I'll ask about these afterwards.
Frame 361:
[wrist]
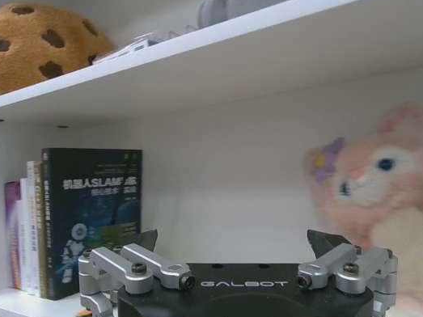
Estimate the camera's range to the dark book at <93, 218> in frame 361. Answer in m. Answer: 0.588 m.
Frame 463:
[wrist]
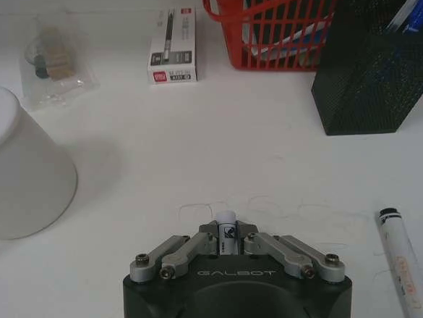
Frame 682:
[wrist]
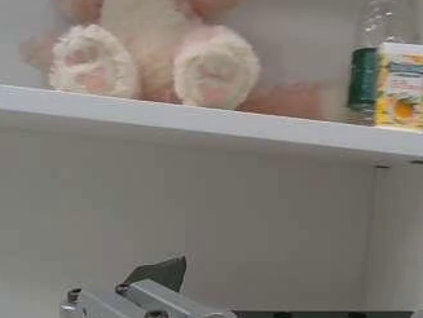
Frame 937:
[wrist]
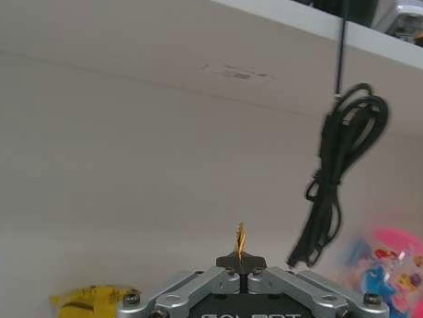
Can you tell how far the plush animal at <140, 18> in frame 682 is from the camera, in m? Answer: 0.504 m.
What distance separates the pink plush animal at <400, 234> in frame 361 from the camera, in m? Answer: 0.337 m.
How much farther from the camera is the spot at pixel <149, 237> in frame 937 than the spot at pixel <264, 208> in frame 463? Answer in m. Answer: 0.213 m.
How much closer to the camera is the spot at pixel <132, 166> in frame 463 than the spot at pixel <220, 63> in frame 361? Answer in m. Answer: 0.084 m.
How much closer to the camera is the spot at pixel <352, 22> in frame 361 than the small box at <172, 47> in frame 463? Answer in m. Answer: 0.076 m.
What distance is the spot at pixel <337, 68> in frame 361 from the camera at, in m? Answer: 0.404 m.
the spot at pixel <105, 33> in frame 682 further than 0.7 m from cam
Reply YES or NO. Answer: NO.
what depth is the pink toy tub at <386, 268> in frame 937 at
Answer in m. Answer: 0.504 m.
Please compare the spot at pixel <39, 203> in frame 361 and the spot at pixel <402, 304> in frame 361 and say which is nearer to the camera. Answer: The spot at pixel <402, 304> in frame 361.
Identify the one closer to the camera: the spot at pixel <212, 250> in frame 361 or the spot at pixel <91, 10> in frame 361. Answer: The spot at pixel <212, 250> in frame 361.
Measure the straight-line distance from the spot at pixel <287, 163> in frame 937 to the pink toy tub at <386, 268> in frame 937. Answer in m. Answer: 0.210 m.
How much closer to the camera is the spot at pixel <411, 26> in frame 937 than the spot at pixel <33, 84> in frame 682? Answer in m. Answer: 0.244 m.
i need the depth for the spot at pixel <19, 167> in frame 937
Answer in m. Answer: 0.406 m.
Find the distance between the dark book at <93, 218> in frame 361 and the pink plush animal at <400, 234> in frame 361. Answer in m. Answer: 0.495 m.
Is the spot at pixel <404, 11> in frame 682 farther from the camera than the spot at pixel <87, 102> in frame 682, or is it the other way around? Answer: The spot at pixel <404, 11> in frame 682.
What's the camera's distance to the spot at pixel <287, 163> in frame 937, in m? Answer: 0.536 m.
